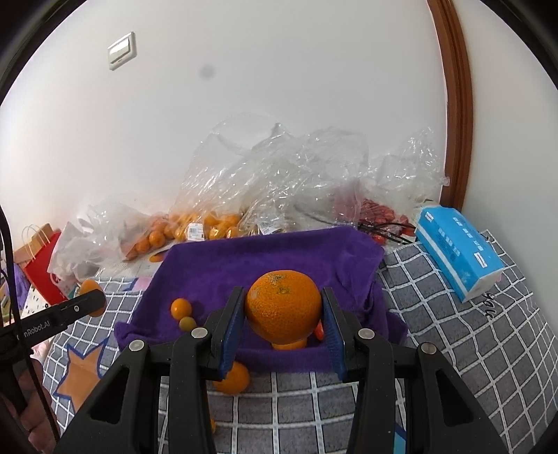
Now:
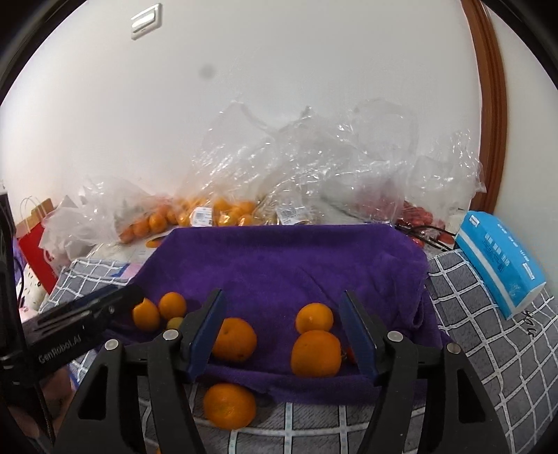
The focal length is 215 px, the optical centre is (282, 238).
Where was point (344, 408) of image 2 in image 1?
[313, 374]
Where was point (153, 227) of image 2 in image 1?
[153, 244]
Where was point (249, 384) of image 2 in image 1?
[242, 357]
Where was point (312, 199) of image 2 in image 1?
[284, 211]
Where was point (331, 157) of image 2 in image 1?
[297, 174]
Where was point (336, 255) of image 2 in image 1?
[307, 255]
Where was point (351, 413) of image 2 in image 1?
[319, 378]
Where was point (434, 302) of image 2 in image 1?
[391, 290]
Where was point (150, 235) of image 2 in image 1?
[151, 250]
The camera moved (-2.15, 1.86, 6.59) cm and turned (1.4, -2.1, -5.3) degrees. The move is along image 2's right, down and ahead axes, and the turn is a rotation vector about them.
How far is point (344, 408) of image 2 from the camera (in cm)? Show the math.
Same point in image 1: (313, 374)
Lens distortion: too large to triangulate
Estimated depth ≈ 12.5 cm
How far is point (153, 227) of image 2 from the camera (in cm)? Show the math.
Same point in image 1: (153, 244)
Lens distortion: too large to triangulate
Estimated depth ≈ 38.2 cm
